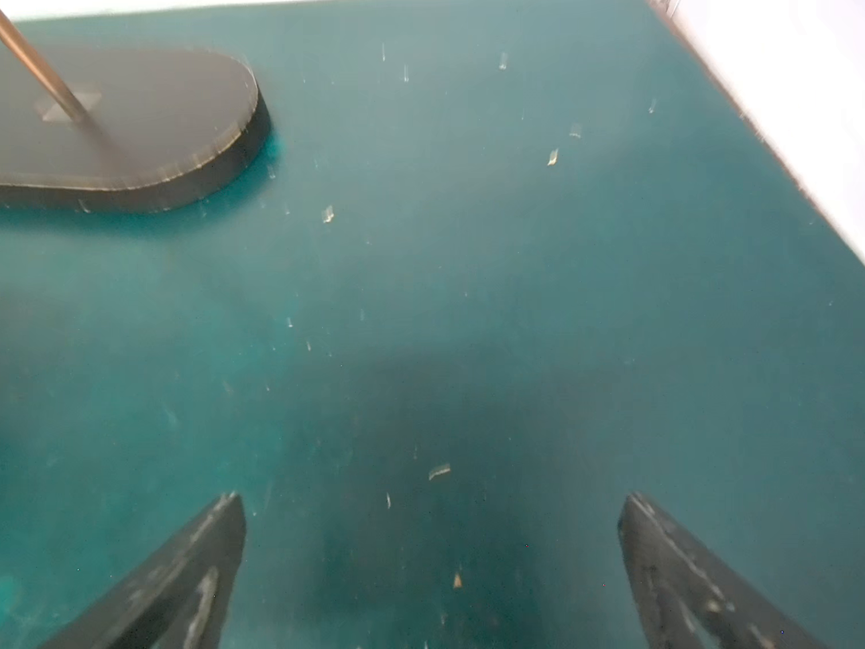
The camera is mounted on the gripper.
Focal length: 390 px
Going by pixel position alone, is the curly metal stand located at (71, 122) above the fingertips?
Yes.
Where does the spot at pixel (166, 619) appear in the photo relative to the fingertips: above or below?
Below.
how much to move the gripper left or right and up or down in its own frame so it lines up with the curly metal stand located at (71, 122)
0.213 meters to the left, then 0.074 meters up.
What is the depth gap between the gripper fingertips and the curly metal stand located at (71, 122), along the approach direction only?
0.190 meters.
